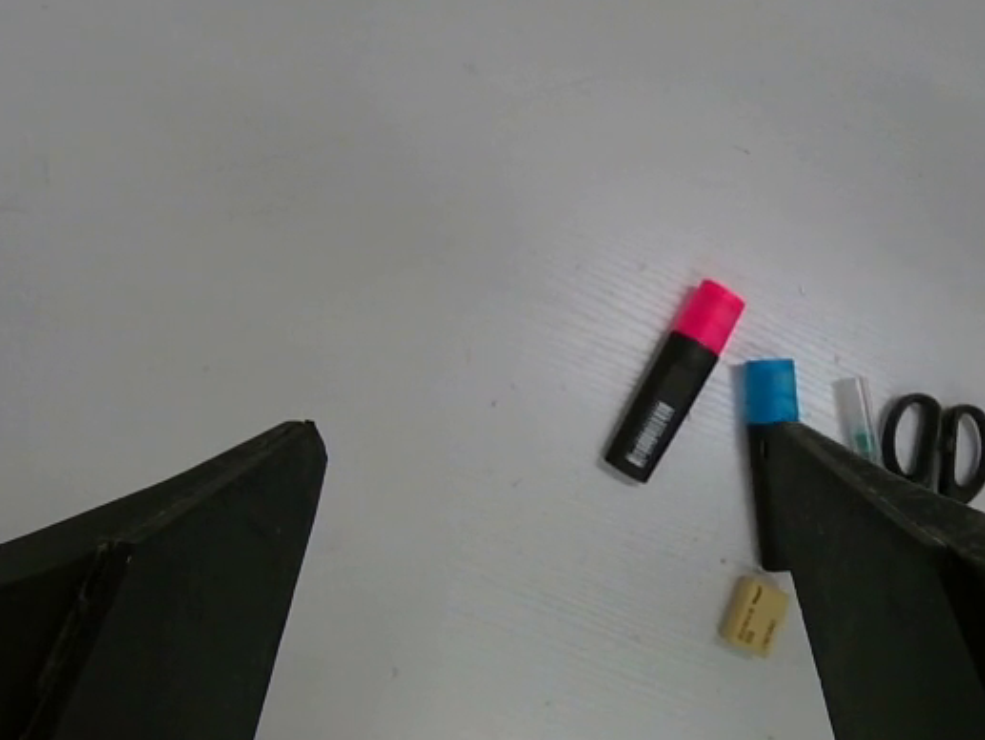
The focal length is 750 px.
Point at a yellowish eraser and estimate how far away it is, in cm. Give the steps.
Position in the image: (755, 616)
Edge pixels: (740, 649), (768, 583)
Apparent size = √((768 − 740)² + (649 − 583)²) = 72 px
True size ≈ 3.4 cm
Distance = focal length × true size ÷ apparent size = 750 × 3.4 ÷ 72 = 35.4 cm
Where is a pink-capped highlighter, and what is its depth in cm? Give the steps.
Position in the image: (692, 346)
Edge pixels: (623, 471), (725, 290)
Apparent size = √((725 − 623)² + (471 − 290)²) = 208 px
True size ≈ 10.2 cm
Distance = focal length × true size ÷ apparent size = 750 × 10.2 ÷ 208 = 36.8 cm
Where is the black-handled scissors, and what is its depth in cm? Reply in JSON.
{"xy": [938, 422], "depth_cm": 39.4}
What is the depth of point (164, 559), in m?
0.093
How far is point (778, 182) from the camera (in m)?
0.402
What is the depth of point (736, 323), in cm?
38.6
